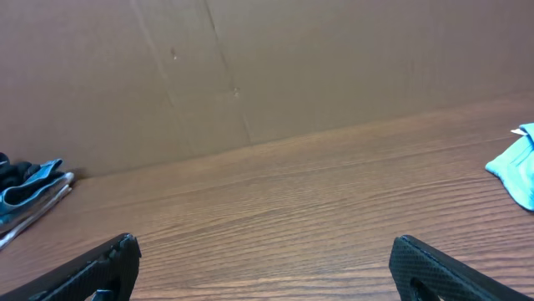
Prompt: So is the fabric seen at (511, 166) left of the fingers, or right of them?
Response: Easy: right.

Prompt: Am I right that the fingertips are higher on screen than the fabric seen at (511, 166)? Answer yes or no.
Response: No.

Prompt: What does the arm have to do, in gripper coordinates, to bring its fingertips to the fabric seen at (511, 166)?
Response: Move 32.2 centimetres to the right, 9.6 centimetres down and 24.2 centimetres forward.

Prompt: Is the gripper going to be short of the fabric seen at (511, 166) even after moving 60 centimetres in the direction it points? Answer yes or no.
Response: no

